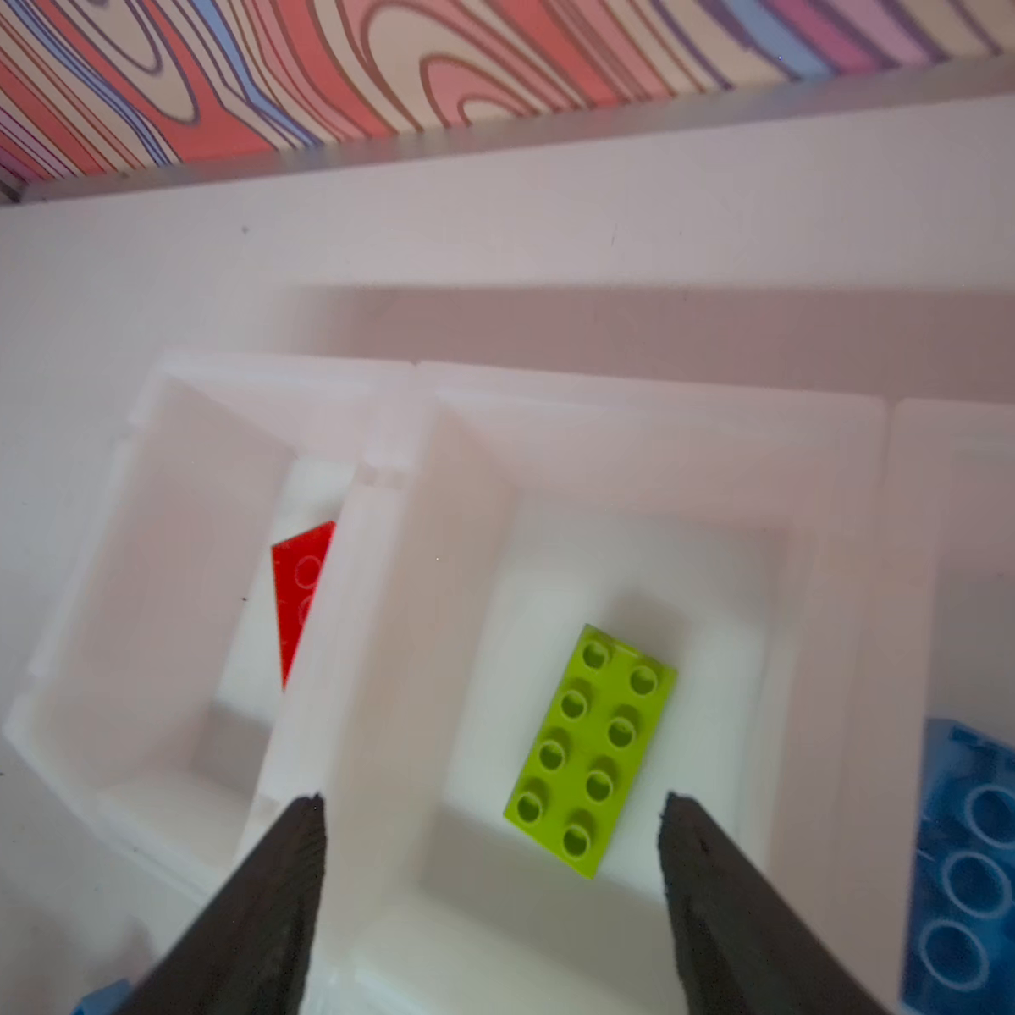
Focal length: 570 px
**Does the green lego fit in 17 millimeters of space side to side?
a) No
b) Yes**
a)

